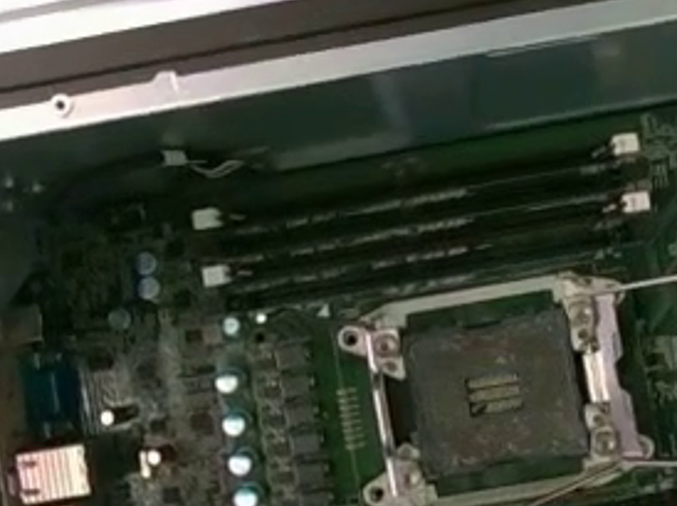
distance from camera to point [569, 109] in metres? 0.333 metres
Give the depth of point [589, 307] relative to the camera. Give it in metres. 0.336 metres
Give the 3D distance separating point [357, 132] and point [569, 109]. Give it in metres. 0.074 metres
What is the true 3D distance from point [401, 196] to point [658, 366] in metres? 0.110 metres
